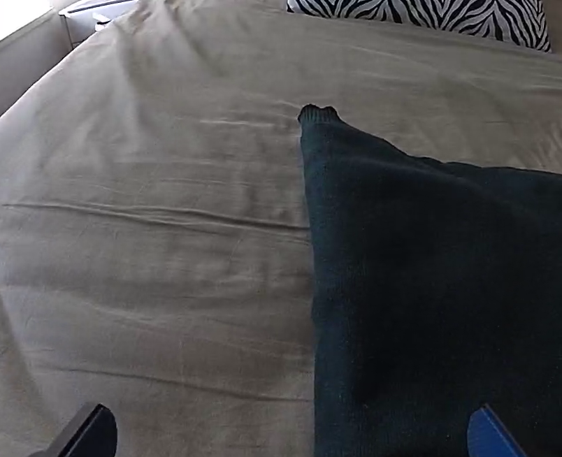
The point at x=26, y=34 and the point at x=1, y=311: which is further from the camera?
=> The point at x=26, y=34.
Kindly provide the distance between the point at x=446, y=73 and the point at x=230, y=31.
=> 38.8 centimetres.
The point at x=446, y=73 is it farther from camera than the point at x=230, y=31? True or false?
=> False.
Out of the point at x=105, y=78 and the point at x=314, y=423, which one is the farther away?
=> The point at x=105, y=78.
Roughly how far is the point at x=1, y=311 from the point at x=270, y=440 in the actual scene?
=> 22.1 centimetres.
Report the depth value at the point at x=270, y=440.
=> 20.7 centimetres.
